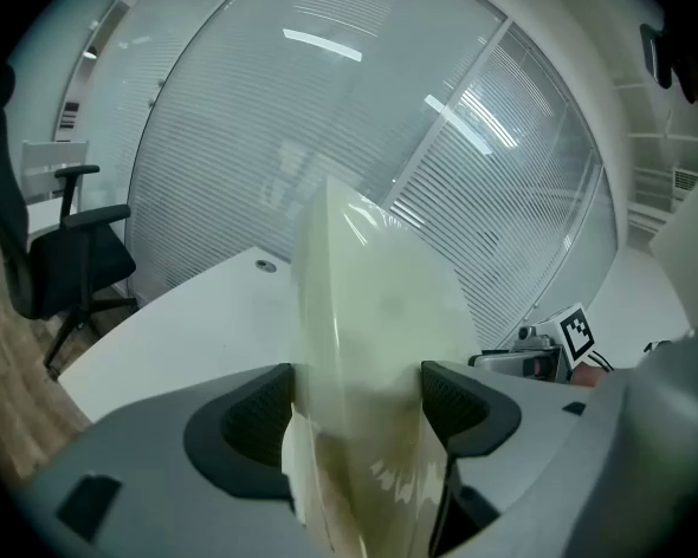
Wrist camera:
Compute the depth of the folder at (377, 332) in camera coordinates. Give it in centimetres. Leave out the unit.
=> 8.2
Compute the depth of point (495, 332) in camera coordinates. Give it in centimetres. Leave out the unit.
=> 82.7
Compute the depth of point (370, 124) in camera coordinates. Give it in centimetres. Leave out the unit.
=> 45.0
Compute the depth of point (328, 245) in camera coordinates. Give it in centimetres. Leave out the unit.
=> 8.5
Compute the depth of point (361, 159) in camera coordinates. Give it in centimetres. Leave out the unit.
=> 49.7
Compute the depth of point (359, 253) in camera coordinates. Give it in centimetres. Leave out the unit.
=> 9.6
